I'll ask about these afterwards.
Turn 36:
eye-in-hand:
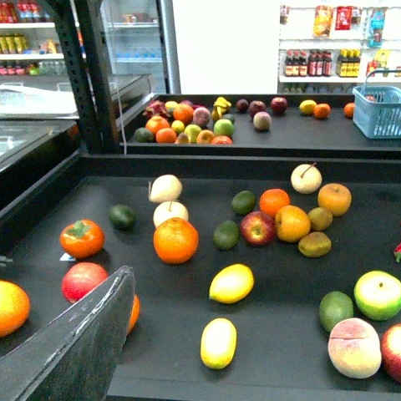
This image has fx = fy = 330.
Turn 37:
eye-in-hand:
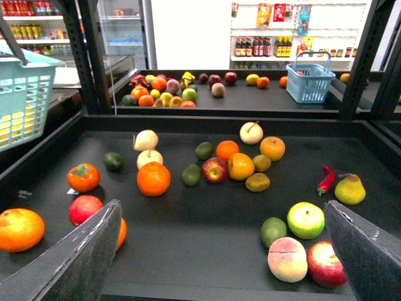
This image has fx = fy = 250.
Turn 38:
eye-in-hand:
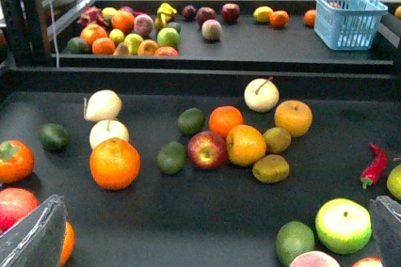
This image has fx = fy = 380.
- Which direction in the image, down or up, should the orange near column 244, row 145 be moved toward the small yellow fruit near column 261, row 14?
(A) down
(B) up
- (B)
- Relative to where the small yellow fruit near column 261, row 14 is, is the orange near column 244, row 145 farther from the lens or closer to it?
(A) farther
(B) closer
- (B)
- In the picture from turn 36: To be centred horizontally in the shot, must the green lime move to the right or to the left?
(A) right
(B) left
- (B)
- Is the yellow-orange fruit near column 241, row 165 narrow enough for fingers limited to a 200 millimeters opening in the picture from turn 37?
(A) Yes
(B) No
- (A)
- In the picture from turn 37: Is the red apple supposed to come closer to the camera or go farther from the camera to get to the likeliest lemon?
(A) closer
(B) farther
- (B)
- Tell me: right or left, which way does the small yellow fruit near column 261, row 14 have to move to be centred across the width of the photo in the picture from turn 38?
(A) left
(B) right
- (A)
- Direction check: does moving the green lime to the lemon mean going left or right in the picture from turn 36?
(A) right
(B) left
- (B)
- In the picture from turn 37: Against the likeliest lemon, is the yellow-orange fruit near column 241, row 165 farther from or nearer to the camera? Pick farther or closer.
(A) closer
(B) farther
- (A)
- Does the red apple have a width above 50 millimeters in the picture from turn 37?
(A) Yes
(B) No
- (A)
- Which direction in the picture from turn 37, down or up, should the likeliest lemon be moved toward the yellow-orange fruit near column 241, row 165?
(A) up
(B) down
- (B)
